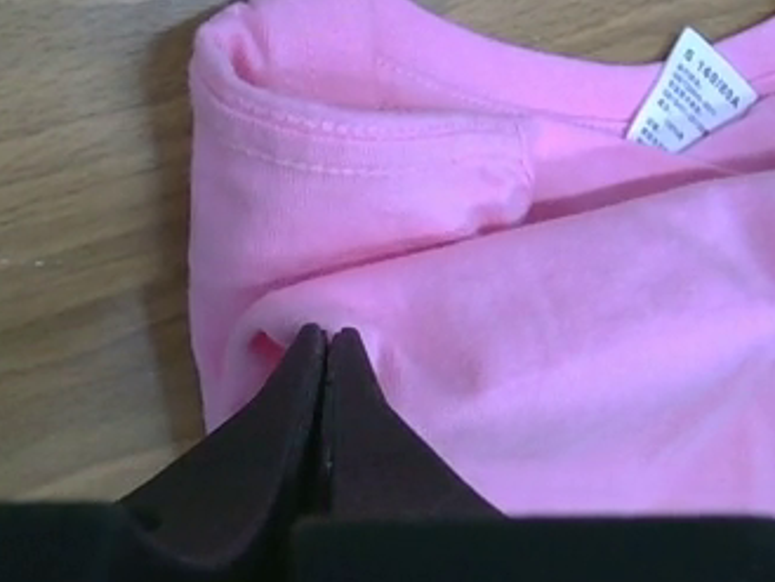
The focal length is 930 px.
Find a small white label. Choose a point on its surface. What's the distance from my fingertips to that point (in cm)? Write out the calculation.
Where the fingertips would meet: at (327, 349), depth ≈ 14.9 cm
Small white label: at (703, 93), depth ≈ 23.4 cm
Forward = object depth - fingertip depth = 23.4 - 14.9 = 8.5 cm
Right of the fingertips ≈ 9.2 cm
Down from the fingertips ≈ -5.4 cm
Distance = sqrt(forward^2 + right^2 + down^2) = sqrt(8.5^2 + 9.2^2 + (-5.4)^2) = 13.6 cm
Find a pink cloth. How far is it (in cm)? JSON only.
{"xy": [754, 321], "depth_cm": 18.9}
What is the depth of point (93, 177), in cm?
17.6
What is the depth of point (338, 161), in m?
0.169
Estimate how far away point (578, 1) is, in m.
0.218
